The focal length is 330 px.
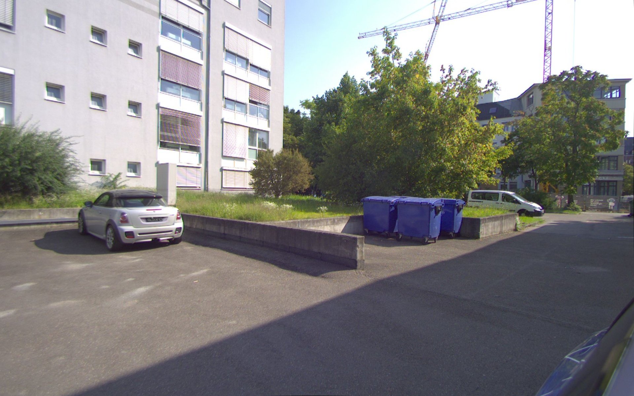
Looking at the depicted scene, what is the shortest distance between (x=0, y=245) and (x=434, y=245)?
36.1ft

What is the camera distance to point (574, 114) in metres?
37.3

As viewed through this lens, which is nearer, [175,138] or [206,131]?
[175,138]

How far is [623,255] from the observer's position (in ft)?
28.6

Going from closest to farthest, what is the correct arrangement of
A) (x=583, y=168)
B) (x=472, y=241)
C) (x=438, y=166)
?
(x=472, y=241) < (x=438, y=166) < (x=583, y=168)

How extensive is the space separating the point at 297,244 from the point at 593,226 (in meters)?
17.9

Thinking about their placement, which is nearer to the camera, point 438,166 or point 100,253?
point 100,253

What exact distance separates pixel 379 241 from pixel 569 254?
4.89 m

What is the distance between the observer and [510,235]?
1218cm

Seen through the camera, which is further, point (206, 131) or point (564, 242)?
point (206, 131)

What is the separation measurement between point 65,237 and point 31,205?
2690mm

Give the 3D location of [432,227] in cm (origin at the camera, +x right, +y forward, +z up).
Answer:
(354, 973, -96)

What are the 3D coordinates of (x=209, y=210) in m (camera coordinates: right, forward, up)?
(-3.28, 10.40, -0.50)

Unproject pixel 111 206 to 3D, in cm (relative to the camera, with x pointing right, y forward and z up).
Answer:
(-489, 796, -29)

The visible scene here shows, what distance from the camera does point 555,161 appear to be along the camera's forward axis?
3394 cm

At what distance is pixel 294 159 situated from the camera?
65.1 ft

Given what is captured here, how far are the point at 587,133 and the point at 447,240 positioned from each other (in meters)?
32.8

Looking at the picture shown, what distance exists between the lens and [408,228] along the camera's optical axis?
33.3 feet

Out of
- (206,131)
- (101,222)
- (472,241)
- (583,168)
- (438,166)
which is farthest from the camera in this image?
(583,168)

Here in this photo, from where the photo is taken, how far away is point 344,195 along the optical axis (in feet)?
52.5

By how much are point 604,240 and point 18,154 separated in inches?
762

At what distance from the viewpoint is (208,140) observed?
2086 centimetres

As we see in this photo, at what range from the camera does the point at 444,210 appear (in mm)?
11167
